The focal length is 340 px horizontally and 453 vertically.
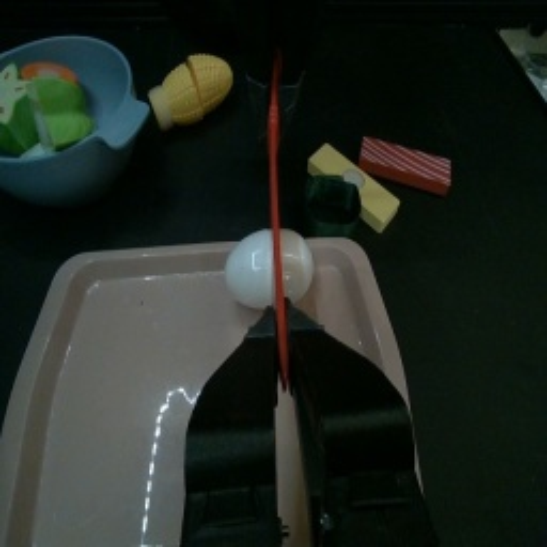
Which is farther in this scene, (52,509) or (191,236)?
(191,236)

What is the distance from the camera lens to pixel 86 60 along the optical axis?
31.1cm

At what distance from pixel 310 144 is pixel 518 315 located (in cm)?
20.0

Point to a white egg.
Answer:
(261, 266)

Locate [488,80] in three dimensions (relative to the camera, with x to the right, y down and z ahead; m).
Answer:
(0.248, -0.170, 0.383)

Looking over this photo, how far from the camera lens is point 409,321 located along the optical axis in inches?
9.26

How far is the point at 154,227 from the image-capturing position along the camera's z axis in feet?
0.899

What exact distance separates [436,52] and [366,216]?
25.0 cm

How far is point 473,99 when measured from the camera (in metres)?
0.364

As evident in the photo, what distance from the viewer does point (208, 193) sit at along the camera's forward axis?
293mm

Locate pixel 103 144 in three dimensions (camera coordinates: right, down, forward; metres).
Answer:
(-0.127, -0.074, 0.248)

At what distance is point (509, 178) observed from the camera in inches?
12.13

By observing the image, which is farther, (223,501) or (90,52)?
(90,52)

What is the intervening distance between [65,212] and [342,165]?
23.7 cm

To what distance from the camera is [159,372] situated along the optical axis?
214mm

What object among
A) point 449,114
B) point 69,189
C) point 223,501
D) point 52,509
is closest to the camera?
point 223,501

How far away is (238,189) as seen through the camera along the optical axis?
29.6 centimetres

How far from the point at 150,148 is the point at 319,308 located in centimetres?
20.2

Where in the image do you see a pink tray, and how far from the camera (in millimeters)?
(129,407), 205 millimeters

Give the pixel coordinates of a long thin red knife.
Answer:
(276, 172)
